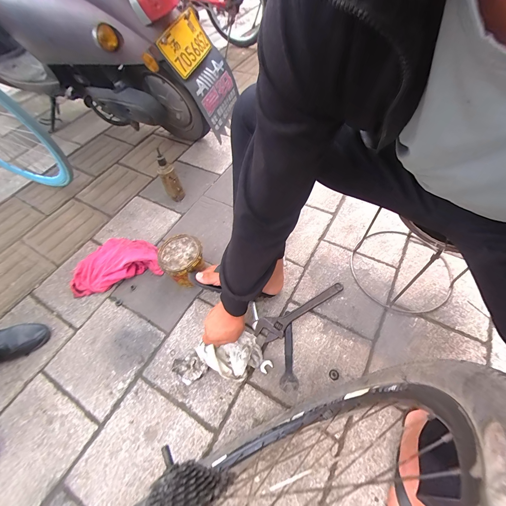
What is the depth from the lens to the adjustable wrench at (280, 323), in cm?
73.6
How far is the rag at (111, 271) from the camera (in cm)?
85.1
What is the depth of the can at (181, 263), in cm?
79.2
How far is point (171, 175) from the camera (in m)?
0.933
